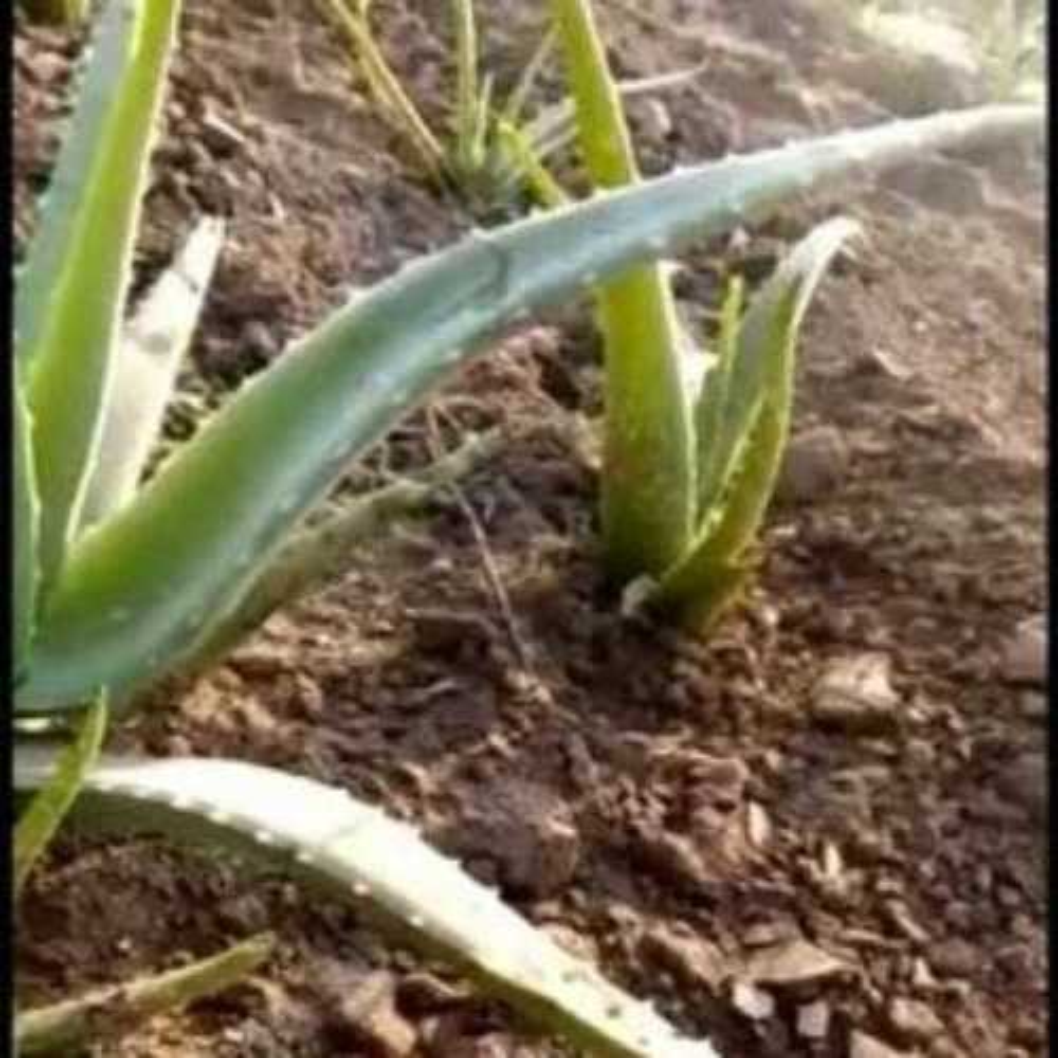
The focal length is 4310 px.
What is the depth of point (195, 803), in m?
1.258
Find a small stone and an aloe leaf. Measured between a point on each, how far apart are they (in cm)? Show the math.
Small stone: pixel (794, 965), depth ≈ 142.1 cm
Aloe leaf: pixel (379, 386), depth ≈ 132.7 cm
Difference across the image ≈ 23.1 cm
Depth difference = 142.1 - 132.7 = 9.4 cm
Total distance = √(difference across the image² + depth difference²) = √(23.1² + 9.4²) = 24.9 cm
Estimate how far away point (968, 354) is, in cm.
180.5
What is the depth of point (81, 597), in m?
1.321
